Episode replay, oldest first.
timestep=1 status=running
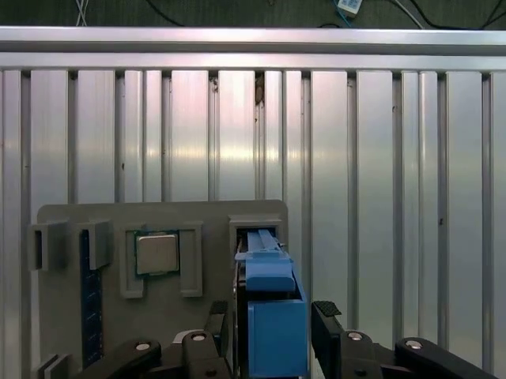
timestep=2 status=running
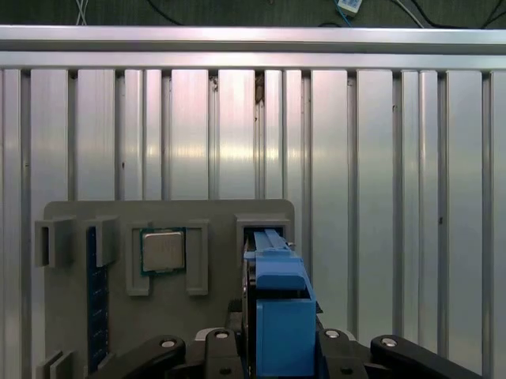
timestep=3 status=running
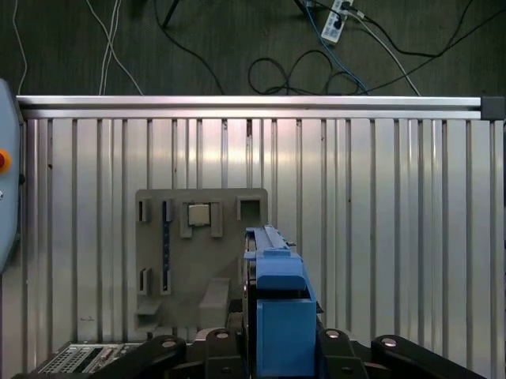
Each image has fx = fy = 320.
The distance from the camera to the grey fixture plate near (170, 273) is forty-nine centimetres.
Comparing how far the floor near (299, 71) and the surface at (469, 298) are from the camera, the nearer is the surface at (469, 298).
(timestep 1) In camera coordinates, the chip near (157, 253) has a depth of twenty-five centimetres.
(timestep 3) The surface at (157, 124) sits fifty centimetres from the camera.
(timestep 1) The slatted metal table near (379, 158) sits twenty-seven centimetres from the camera.
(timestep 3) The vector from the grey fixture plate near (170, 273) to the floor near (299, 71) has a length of one hundred fourteen centimetres.
